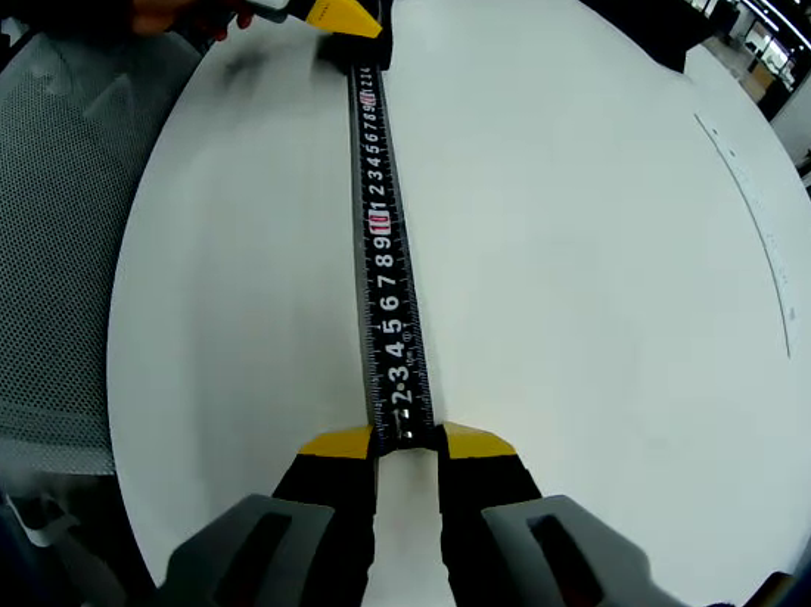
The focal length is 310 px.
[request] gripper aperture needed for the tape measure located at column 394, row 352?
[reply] Around 2.4 cm
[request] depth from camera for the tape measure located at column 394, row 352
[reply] Around 12.2 cm
